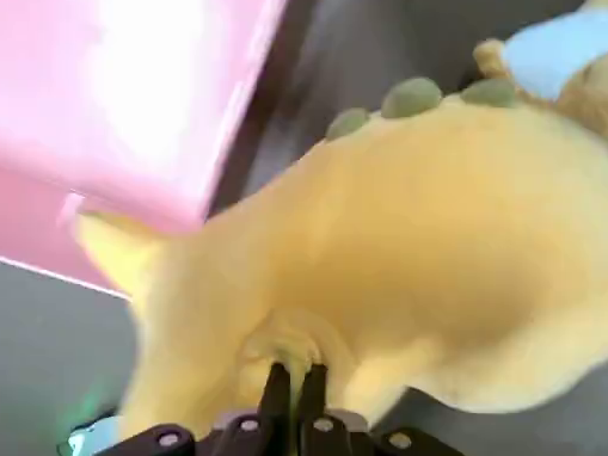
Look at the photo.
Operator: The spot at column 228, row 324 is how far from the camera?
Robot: Approx. 13.8 cm
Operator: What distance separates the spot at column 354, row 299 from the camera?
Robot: Approx. 13.7 cm
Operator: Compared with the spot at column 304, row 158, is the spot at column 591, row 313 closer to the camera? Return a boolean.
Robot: True
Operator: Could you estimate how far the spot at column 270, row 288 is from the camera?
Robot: Approx. 13.8 cm
